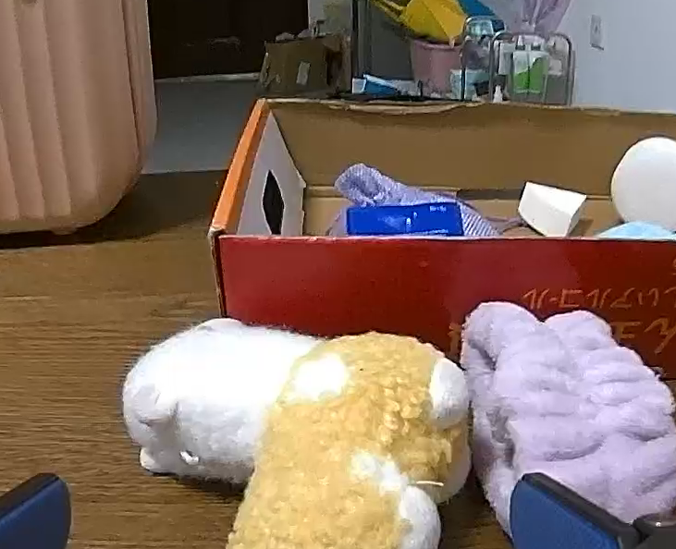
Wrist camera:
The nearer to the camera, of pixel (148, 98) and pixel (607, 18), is pixel (148, 98).
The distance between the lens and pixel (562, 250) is 0.258 metres.
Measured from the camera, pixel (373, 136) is 0.471 metres away.
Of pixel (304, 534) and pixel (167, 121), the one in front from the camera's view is pixel (304, 534).
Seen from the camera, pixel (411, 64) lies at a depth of 2.902 metres.
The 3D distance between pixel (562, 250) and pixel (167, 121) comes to 3.651 metres.
